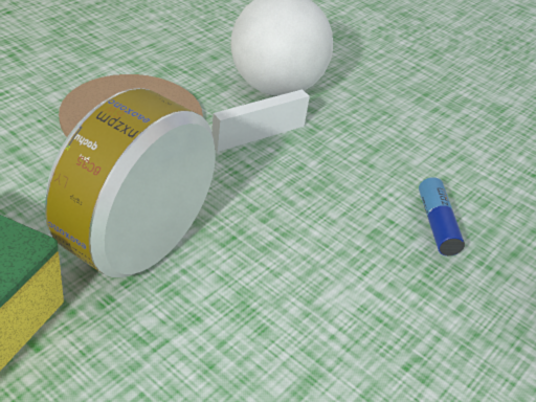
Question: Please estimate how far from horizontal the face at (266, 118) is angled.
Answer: roughly 90°

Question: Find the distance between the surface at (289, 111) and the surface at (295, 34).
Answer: roughly 47 millimetres

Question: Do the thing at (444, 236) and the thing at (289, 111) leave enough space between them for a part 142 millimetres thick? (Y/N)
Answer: N

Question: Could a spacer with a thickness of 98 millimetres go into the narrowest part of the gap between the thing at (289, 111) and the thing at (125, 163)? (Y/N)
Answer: N

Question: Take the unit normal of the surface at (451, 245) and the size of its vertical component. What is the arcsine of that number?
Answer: roughly 0°

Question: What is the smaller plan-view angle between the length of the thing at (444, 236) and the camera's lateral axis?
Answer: roughly 87°

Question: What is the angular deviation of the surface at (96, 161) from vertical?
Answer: roughly 50°

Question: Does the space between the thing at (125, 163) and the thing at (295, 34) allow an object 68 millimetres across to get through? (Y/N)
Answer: Y

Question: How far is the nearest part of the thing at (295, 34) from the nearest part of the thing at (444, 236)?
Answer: roughly 99 millimetres

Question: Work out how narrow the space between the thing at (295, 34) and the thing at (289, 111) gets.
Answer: roughly 6 millimetres

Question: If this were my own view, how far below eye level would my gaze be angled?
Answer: roughly 41°

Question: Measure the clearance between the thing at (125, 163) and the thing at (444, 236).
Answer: roughly 124 millimetres

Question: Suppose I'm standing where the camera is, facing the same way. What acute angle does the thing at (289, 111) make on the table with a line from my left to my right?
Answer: roughly 33°

